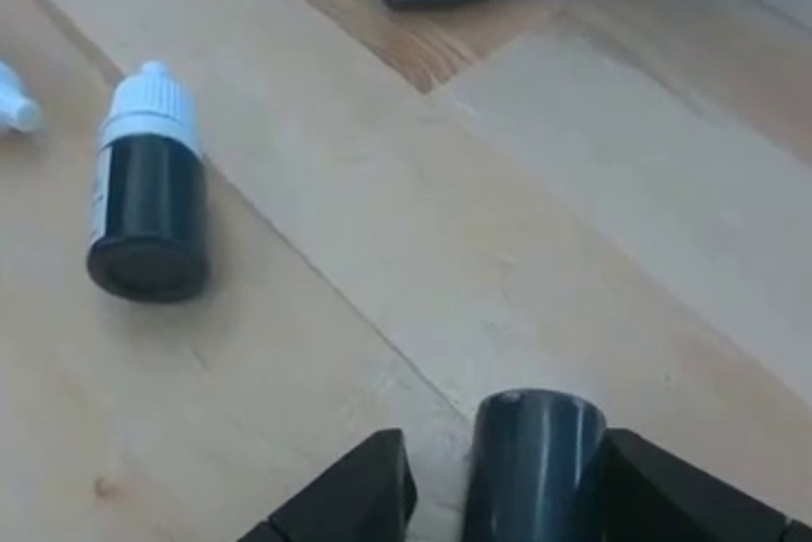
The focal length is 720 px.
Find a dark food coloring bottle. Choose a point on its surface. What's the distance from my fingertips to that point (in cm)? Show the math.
Where the fingertips would meet: pixel (500, 457), depth ≈ 10.9 cm
Dark food coloring bottle: pixel (150, 185), depth ≈ 11.3 cm
Forward = object depth - fingertip depth = 11.3 - 10.9 = 0.4 cm
Right of the fingertips ≈ -5.5 cm
Down from the fingertips ≈ -4.2 cm
Distance = √(forward² + right² + down²) = √(0.4² + (-5.5)² + (-4.2)²) = 6.9 cm
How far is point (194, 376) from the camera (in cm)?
11.6
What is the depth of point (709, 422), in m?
0.113
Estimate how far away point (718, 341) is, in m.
0.119
